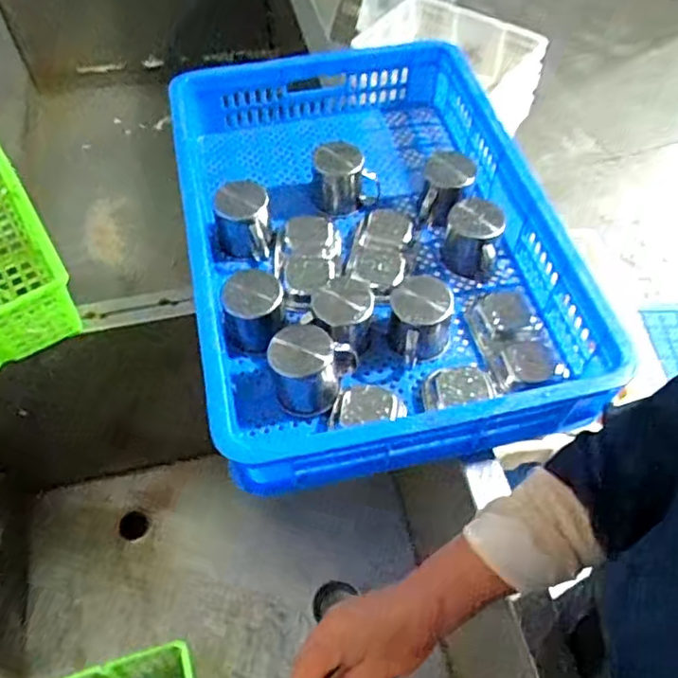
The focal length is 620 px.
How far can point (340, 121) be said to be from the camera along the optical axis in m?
0.910

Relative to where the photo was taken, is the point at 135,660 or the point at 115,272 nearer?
the point at 135,660

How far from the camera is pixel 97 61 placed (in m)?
1.419

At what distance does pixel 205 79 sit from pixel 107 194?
1.736ft

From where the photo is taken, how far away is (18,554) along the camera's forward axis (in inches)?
36.32

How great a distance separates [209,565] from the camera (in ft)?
3.204

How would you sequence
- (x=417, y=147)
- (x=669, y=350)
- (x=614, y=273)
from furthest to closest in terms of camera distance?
(x=614, y=273) → (x=669, y=350) → (x=417, y=147)

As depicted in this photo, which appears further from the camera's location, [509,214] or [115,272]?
[115,272]

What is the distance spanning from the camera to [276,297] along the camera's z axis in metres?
0.667

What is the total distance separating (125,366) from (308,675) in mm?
492

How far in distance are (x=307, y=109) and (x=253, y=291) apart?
373 mm

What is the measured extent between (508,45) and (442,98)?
1018mm

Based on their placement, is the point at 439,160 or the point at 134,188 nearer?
the point at 439,160

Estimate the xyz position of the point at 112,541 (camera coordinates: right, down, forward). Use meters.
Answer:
(-0.347, 0.310, 0.955)

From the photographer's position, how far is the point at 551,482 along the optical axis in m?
0.435

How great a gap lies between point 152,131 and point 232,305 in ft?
2.633

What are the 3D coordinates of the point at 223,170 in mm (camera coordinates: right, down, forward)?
(-159, -232, 860)

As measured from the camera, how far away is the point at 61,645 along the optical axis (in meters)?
0.876

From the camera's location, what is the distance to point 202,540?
3.287 ft

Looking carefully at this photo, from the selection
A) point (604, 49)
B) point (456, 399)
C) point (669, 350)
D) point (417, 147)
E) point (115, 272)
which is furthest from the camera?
point (604, 49)

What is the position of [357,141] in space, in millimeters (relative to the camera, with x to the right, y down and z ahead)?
(26, -280, 885)

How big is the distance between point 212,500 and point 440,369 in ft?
1.768

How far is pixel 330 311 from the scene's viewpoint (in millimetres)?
683
